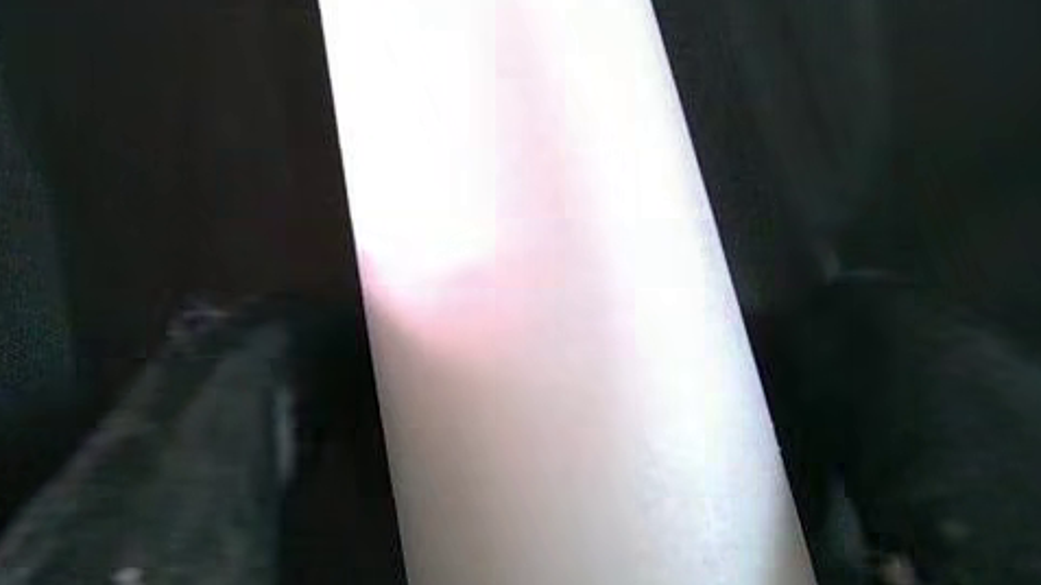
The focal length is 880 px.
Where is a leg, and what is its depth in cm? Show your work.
Position in the image: (540, 278)
Opposite edges: (362, 285), (716, 230)
Size in pixels = √((716 − 362)² + (285 − 230)²) = 358 px
Physical size ≈ 3.5 cm
Distance from the camera = focal length × physical size / size in pixels = 880 × 3.5 / 358 = 8.6 cm
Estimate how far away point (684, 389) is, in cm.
7.5
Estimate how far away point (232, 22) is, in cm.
11.5
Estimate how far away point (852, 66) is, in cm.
10.4
